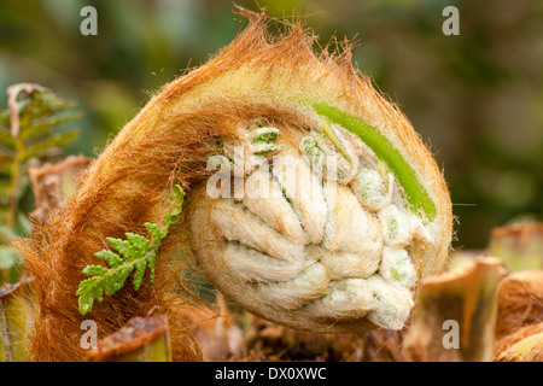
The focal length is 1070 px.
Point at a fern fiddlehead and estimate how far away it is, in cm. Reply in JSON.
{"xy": [249, 227], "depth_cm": 26.6}
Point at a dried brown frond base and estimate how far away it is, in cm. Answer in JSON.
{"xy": [135, 343], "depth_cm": 23.7}
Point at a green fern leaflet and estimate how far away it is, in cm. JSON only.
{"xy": [127, 259], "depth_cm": 26.1}
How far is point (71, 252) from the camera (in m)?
0.272
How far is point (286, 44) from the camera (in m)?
0.272
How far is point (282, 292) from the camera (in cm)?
26.8
